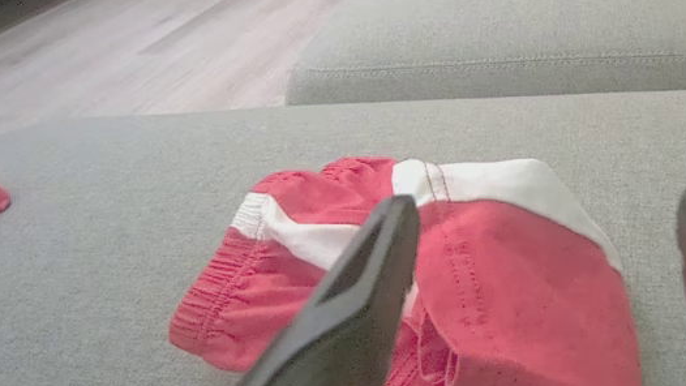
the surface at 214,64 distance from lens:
186 cm
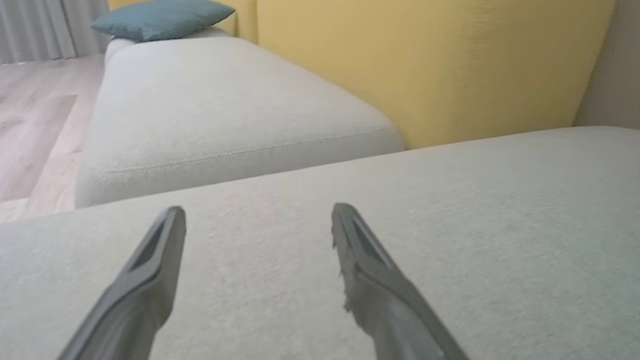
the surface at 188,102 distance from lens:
66 cm
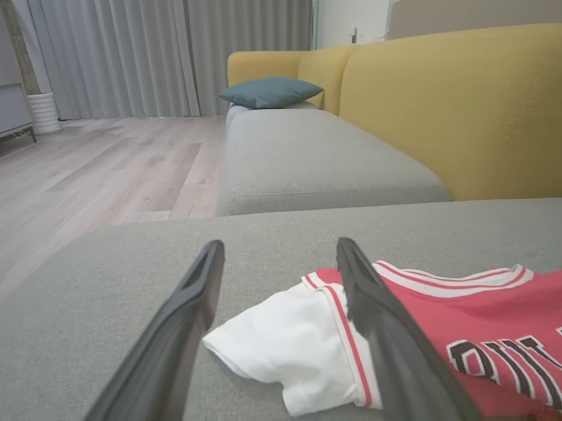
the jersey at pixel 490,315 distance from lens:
22 cm
